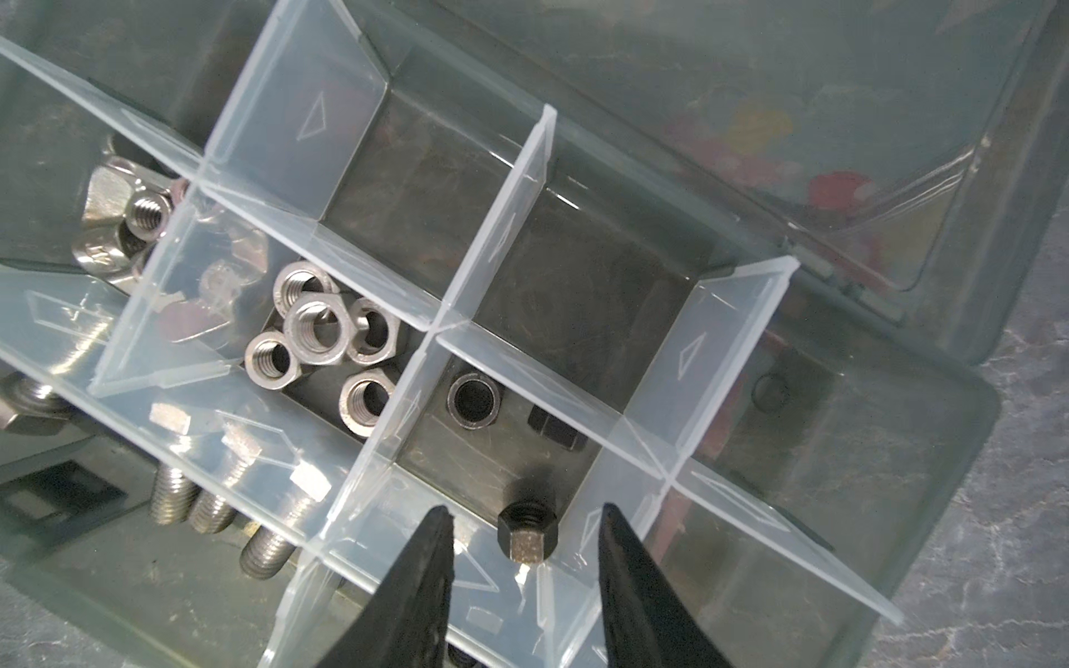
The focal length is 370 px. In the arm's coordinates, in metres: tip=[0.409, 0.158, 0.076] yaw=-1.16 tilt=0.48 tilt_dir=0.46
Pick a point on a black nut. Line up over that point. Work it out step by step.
Black nut: at (529, 534)
Where the gripper would land: (525, 451)
Error right in the picture ≈ 0.002 m
Error up in the picture ≈ -0.023 m
Picture right, in the arm's axes = (cos(yaw), sin(yaw)) = (cos(-1.16), sin(-1.16)) = (0.399, -0.917)
Picture up, in the arm's axes = (-sin(yaw), cos(yaw)) = (0.917, 0.399)
Move = error right · picture right + error up · picture up = 0.002 · (0.399, -0.917) + (-0.023) · (0.917, 0.399) = (-0.020, -0.011) m
Target = tip + move = (0.409, 0.158) + (-0.020, -0.011) = (0.389, 0.147) m
Distance to move = √((-0.020)² + (-0.011)²) = 0.023 m
Lined up already (within 0.02 m)? 0.023 ≥ 0.02, so no
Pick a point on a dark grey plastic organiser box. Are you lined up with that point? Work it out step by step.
Dark grey plastic organiser box: at (744, 140)
Where the gripper would land: (525, 451)
Error right in the picture ≈ 0.090 m
Error up in the picture ≈ 0.118 m
Picture right, in the arm's axes = (cos(yaw), sin(yaw)) = (cos(-1.16), sin(-1.16)) = (0.399, -0.917)
Picture up, in the arm's axes = (-sin(yaw), cos(yaw)) = (0.917, 0.399)
Move = error right · picture right + error up · picture up = 0.090 · (0.399, -0.917) + 0.118 · (0.917, 0.399) = (0.144, -0.035) m
Target = tip + move = (0.409, 0.158) + (0.144, -0.035) = (0.553, 0.123) m
Distance to move = √(0.144² + (-0.035)²) = 0.148 m
Lined up (within 0.02 m)? 0.148 ≥ 0.02, so no
